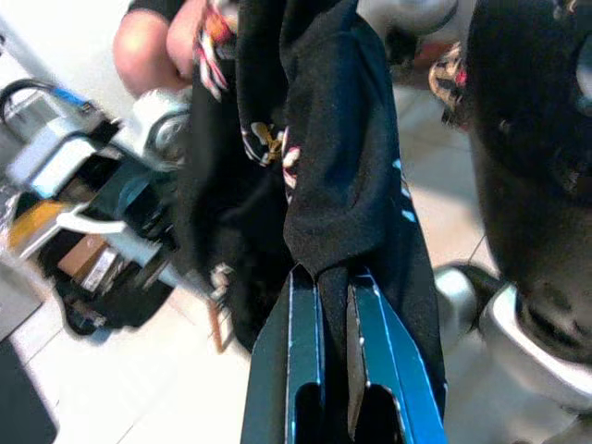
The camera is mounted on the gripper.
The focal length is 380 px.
Measure how far the point at (372, 326) and the black cloth seen at (341, 184) are from each other.
A: 4.1 inches B: 2.7 inches C: 1.8 inches D: 6.1 inches
Answer: C
For this image, is the point at (253, 98) less than 10 inches away from the camera?
A: Yes B: No
Answer: A
What's the spatial distance between the point at (330, 307) and the point at (310, 272)?
Answer: 0.5 inches
Estimate the camera's range to the point at (330, 307).
A: 6.6 inches B: 13.2 inches C: 3.3 inches D: 1.7 inches
Answer: C
